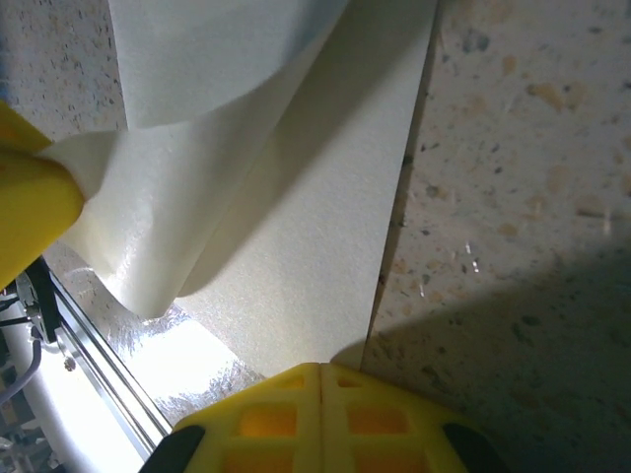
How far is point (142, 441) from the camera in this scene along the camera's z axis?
23.2cm

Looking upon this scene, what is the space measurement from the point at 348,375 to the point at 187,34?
8.6cm

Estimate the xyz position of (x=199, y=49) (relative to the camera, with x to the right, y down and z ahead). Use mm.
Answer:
(-27, -44, 88)

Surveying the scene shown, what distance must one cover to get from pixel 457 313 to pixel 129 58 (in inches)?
4.43

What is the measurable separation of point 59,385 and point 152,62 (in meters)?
0.422

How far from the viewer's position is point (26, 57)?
0.173 metres

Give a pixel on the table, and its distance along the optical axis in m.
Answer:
(513, 197), 0.053 m

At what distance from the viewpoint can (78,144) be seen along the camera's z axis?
0.079 metres

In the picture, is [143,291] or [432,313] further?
[143,291]

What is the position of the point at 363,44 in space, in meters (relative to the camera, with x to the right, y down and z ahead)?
(0.007, -0.031, 0.062)

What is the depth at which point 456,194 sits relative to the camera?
0.059 meters

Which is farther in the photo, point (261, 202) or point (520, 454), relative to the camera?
point (261, 202)

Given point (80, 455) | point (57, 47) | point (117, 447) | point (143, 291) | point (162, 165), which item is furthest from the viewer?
point (80, 455)

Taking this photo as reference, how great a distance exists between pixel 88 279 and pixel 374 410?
19.4 cm

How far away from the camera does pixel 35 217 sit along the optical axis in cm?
7.9

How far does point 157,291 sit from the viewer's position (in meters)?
0.112

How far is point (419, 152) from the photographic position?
0.199 feet

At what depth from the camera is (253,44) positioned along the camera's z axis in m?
0.076
